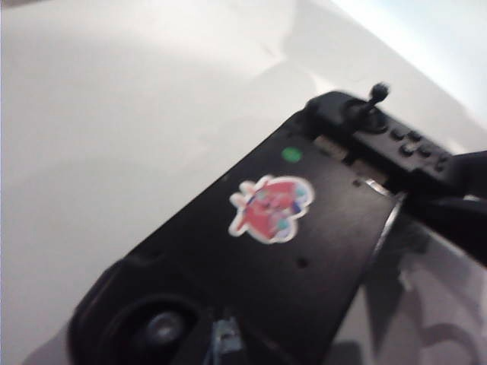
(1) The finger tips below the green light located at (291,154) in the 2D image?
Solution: Yes.
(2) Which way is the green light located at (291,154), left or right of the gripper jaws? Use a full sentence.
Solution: To reach the green light located at (291,154), the hand has to go right.
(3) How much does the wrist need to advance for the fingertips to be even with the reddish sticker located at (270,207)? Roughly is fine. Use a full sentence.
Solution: Counting only the direction the gripper points, the reddish sticker located at (270,207) is ahead of the jaw tips by 7 cm.
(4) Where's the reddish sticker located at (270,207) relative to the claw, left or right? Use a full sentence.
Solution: With respect to the fingers, the reddish sticker located at (270,207) is located on the right.
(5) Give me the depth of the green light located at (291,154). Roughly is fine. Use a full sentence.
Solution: In camera coordinates, the green light located at (291,154) has a depth of 19 cm.
